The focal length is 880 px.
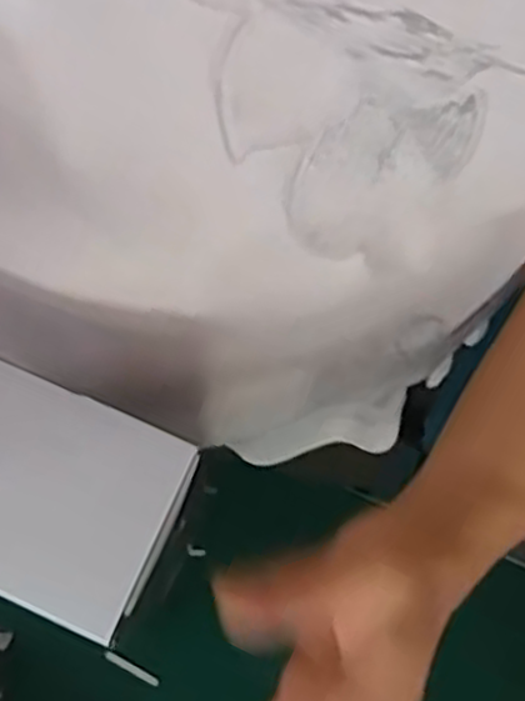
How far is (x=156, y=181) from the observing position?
29.1cm

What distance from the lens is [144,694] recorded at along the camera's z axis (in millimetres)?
615

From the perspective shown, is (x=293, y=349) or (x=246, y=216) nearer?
(x=246, y=216)

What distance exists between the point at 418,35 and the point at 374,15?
1.3 centimetres

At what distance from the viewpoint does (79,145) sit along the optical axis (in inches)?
11.06

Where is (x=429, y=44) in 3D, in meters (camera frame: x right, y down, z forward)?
(0.042, -0.077, 0.248)

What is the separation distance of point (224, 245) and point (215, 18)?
0.237 feet

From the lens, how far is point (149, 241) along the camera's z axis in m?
0.307

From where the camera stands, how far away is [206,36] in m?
0.269

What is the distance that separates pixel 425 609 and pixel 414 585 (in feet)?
0.050

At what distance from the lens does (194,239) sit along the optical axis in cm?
30.6

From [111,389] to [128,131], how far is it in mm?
144

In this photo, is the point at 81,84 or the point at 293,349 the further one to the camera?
the point at 293,349

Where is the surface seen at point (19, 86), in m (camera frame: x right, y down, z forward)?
(-0.074, -0.078, 0.270)

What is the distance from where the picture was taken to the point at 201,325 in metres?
0.353

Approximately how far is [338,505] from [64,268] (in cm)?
45.4

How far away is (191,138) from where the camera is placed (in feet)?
0.931

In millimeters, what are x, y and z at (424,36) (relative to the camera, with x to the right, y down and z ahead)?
(40, -79, 247)

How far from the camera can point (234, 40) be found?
0.887 ft

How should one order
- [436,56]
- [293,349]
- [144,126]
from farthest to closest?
[293,349]
[144,126]
[436,56]

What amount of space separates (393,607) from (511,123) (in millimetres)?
165

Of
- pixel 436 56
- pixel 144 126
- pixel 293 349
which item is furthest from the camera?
pixel 293 349
